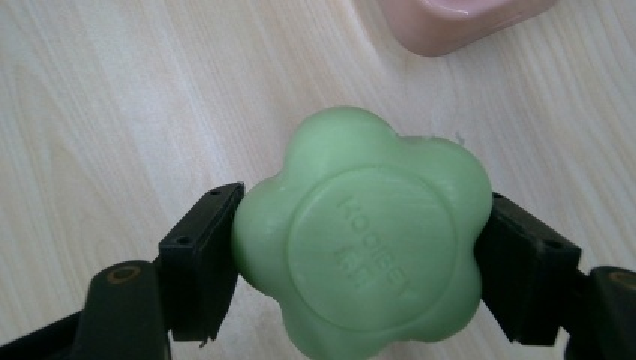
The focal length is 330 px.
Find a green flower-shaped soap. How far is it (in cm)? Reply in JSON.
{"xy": [359, 227], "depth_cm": 6.9}
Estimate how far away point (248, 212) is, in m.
0.075
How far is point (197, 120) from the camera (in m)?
0.157
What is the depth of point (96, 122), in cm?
15.9
